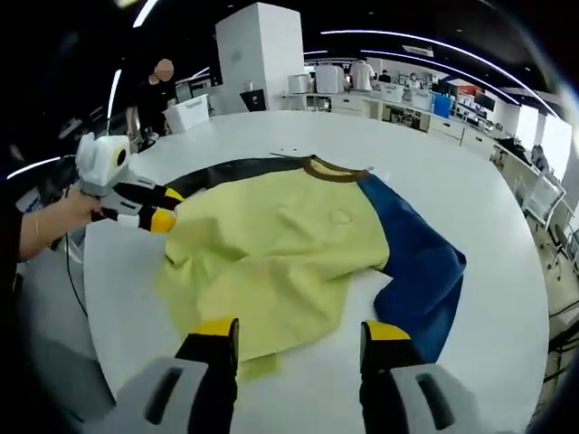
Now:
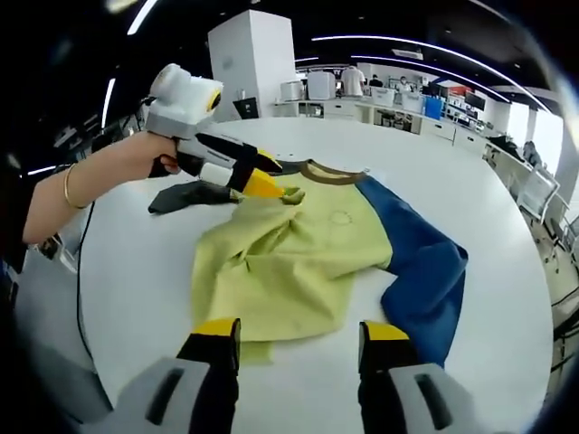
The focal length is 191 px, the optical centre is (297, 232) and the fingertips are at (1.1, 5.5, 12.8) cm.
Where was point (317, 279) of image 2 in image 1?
[314, 281]
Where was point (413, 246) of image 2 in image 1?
[411, 248]
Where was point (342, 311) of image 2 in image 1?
[337, 314]
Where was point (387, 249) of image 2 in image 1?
[385, 250]
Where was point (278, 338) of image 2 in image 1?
[275, 340]
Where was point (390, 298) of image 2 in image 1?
[384, 301]
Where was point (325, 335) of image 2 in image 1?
[320, 340]
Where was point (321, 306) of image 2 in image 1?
[317, 309]
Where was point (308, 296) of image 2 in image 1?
[304, 298]
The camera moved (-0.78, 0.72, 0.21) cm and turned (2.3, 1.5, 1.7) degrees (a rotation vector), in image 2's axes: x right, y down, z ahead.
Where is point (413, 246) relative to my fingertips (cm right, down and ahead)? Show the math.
In image 1: (411, 248)
Lens distortion: too large to triangulate
Depth ≈ 20.4 cm
Right of the camera ≈ 14.4 cm
Down from the camera ≈ 1.7 cm
From the fingertips = (right, down, depth) - fingertips = (14.4, 1.7, 20.4) - (1.1, 5.5, 12.8) = (13.3, -3.8, 7.6) cm
Would closing now pinch that exact spot? no
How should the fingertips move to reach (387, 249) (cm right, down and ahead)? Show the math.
In image 1: (385, 250)
Lens distortion: small
Without the rotation = (385, 250) rotated by (-2.3, -1.5, -1.7) degrees = (380, 255)
Shift in x = 380 - 387 = -7 px, too small to triangulate
Depth ≈ 20.6 cm
Right of the camera ≈ 10.6 cm
Down from the camera ≈ 1.9 cm
From the fingertips = (right, down, depth) - fingertips = (10.6, 1.9, 20.6) - (1.1, 5.5, 12.8) = (9.5, -3.6, 7.8) cm
Would closing now pinch that exact spot? no
